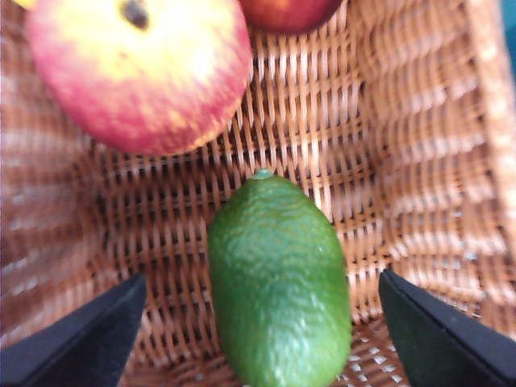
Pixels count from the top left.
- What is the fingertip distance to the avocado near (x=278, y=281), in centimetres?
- 0.7 centimetres
